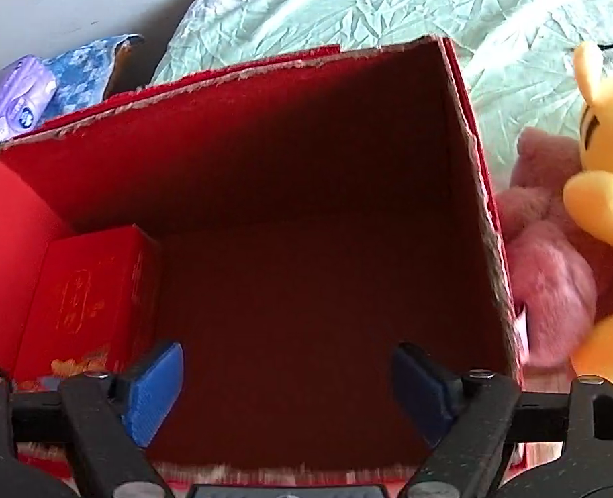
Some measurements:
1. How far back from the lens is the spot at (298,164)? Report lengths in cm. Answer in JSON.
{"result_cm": 30.0}
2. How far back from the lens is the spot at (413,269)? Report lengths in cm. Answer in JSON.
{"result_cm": 30.6}
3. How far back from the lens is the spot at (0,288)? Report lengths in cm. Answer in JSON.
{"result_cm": 28.8}
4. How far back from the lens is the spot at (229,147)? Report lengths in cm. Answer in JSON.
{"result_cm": 28.8}
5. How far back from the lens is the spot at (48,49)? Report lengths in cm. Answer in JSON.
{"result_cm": 72.7}
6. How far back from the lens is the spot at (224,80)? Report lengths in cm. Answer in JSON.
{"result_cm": 24.4}
